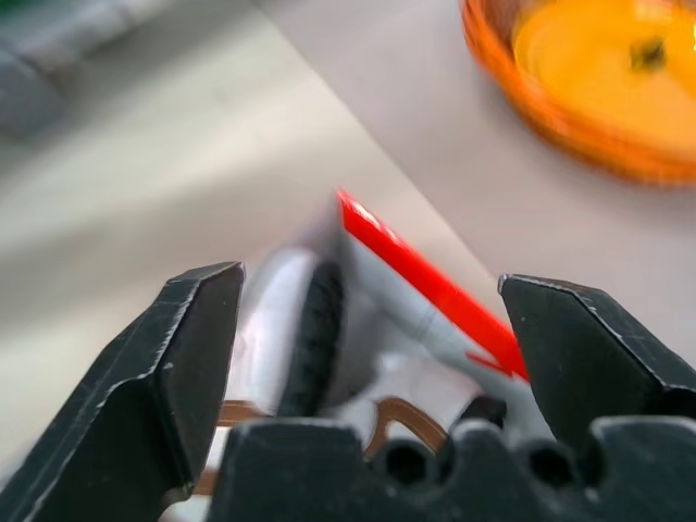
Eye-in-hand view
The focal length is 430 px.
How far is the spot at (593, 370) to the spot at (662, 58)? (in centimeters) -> 37.1 cm
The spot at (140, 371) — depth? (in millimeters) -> 58 mm
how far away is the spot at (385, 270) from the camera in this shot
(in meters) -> 0.214 m
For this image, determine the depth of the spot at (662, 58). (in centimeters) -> 32.7 cm
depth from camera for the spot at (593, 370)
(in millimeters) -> 70 mm
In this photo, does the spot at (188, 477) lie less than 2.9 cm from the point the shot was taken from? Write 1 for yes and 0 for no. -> 0
